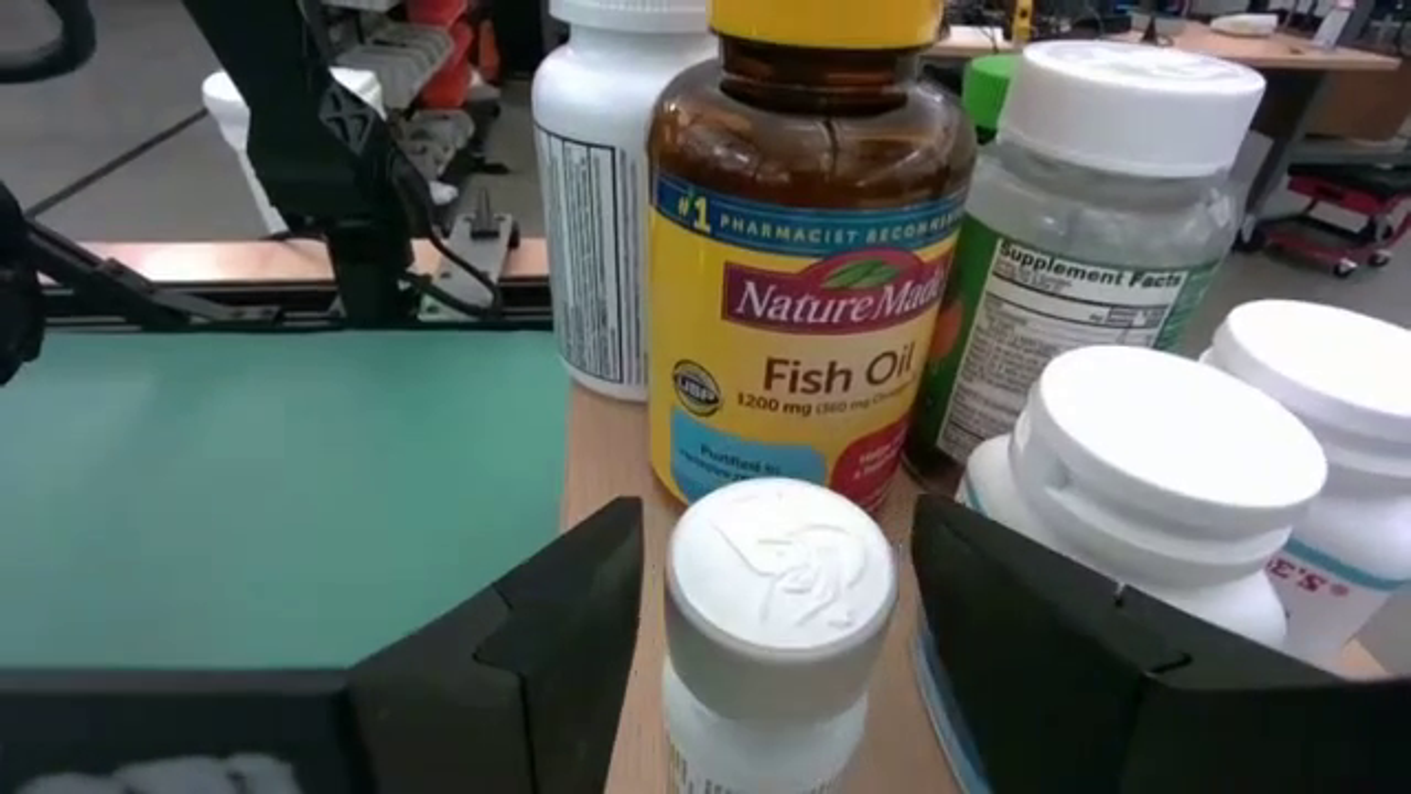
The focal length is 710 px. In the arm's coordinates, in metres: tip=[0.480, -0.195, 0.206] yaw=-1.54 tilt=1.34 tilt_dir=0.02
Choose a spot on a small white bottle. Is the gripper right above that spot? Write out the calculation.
Small white bottle: pixel (779, 607)
Spot straight below the gripper: (776, 520)
Offset right in the picture ≈ -0.002 m
Offset up in the picture ≈ -0.020 m
Picture right, in the arm's axes = (cos(yaw), sin(yaw)) = (cos(-1.54), sin(-1.54)) = (0.031, -1.000)
Picture up, in the arm's axes = (-sin(yaw), cos(yaw)) = (1.000, 0.031)
Move = offset right × picture right + offset up × picture up = -0.002 × (0.031, -1.000) + (-0.020) × (1.000, 0.031) = (-0.020, 0.001) m
Goal = tip + move = (0.480, -0.195) + (-0.020, 0.001) = (0.460, -0.194) m
Length of the move = √((-0.020)² + 0.001²) = 0.02002 m
Lined up (within 0.02 m)? 0.02002 ≥ 0.02, so no
